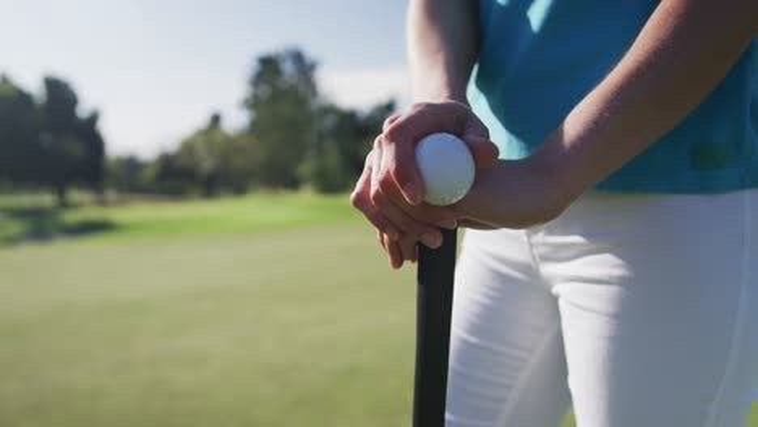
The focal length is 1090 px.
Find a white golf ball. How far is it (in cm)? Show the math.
Position in the image: (444, 169)
Edges: (439, 133), (449, 204)
Apparent size = sqrt((449 - 439)**2 + (204 - 133)**2) = 72 px
Actual size ~ 4.2 cm
Distance = focal length * actual size / apparent size = 1090 * 4.2 / 72 = 63.6 cm
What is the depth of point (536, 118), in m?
0.792
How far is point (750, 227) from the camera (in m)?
0.740
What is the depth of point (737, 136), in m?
0.742
